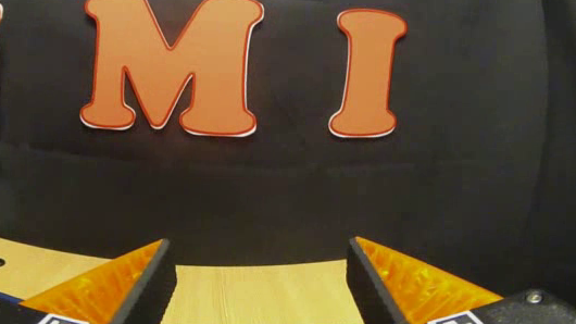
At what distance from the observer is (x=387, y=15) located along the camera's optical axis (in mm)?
658

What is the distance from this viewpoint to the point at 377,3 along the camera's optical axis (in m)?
0.65

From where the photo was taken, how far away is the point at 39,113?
1.831 ft

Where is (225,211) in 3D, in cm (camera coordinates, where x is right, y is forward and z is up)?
(-12.6, 71.3, -12.0)

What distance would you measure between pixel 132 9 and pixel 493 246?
44.17 inches

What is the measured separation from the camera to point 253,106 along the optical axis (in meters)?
0.65

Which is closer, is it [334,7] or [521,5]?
[334,7]

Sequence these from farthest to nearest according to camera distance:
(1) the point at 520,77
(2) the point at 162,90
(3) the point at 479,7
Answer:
(1) the point at 520,77
(3) the point at 479,7
(2) the point at 162,90

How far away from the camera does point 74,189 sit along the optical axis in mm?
624

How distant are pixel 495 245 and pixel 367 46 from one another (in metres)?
0.73

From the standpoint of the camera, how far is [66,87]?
0.56 meters

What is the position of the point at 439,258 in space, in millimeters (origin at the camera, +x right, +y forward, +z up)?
(414, 872, -318)

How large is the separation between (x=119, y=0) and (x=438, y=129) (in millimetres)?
761

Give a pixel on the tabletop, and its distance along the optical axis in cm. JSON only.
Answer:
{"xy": [253, 310], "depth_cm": 60.8}

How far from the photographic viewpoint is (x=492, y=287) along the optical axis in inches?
33.56

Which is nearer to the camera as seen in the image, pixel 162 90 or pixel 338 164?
pixel 162 90

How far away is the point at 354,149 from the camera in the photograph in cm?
73.1

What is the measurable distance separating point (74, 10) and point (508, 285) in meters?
1.34
